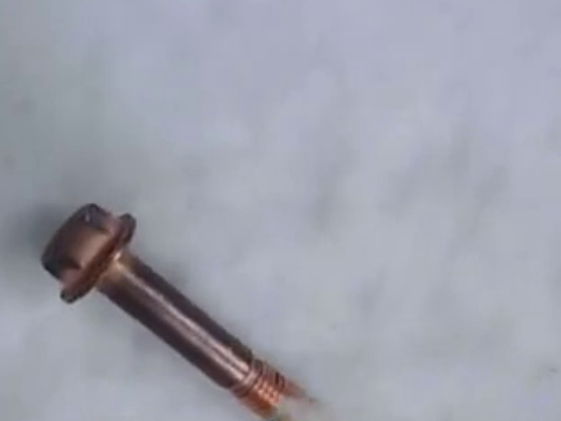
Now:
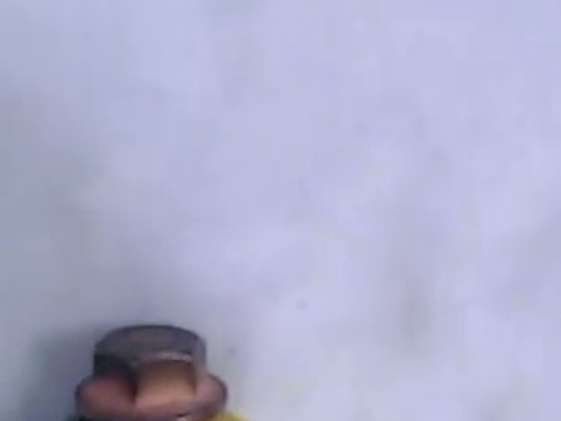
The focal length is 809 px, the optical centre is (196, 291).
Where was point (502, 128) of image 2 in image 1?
[382, 74]
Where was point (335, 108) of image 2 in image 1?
[272, 37]
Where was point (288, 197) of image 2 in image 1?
[232, 93]
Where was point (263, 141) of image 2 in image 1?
[220, 50]
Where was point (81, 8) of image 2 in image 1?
out of view
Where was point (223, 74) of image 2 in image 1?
out of view
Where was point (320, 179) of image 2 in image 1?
[256, 84]
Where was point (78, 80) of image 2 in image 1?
out of view
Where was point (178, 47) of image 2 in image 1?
out of view
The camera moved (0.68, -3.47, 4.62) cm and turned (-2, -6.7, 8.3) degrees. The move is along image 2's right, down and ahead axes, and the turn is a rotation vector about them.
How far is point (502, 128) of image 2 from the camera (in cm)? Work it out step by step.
Match in image 1: (382, 74)
Lens distortion: small
Corrected for the turn = (382, 74) rotated by (2, 6.7, -8.3) degrees = (450, 3)
Disparity in y = 3 - 128 = -125 px
Pixels from centre = 3 - 291 = -288 px
Depth = (focal length * move down - pixels from centre * move ahead) / disparity = (809 * (-3.47) - (-288) * 4.62) / (-125) = (-2807.23 - (-1330.56)) / (-125) = -1476.67 / (-125) = 11.8 cm
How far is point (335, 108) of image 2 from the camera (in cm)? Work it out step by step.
Match in image 1: (272, 37)
Lens distortion: small
Corrected for the turn = (272, 37) rotated by (2, 6.7, -8.3) degrees = (329, -14)
Disparity in y = -14 - 108 = -122 px
Pixels from centre = -14 - 291 = -305 px
Depth = (focal length * move down - pixels from centre * move ahead) / disparity = (809 * (-3.47) - (-305) * 4.62) / (-122) = (-2807.23 - (-1409.1)) / (-122) = -1398.13 / (-122) = 11.5 cm
